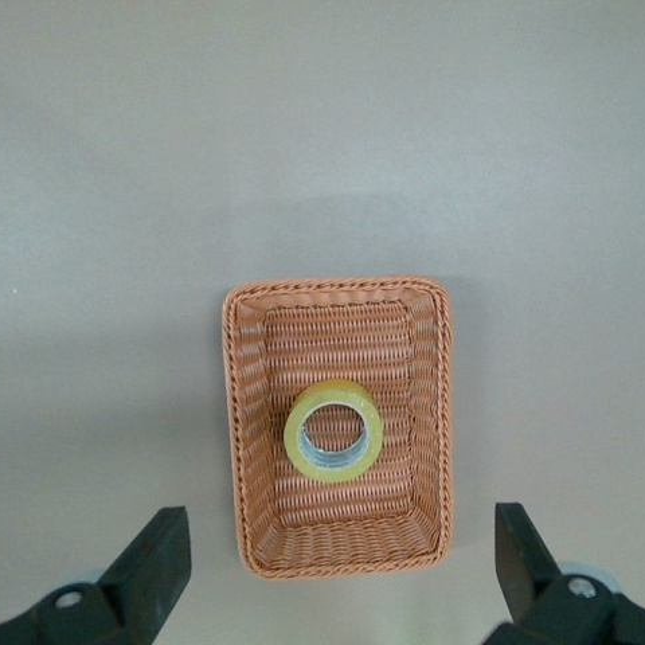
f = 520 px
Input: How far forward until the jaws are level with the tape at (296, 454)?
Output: 16.1 inches
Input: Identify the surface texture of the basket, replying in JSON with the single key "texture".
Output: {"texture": "woven"}
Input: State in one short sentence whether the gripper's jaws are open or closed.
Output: The gripper's jaws are open.
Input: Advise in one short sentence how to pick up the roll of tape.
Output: Grip the roll by its outer sides, or by the ring wall with one finger in the central hole, and lift it straight up.
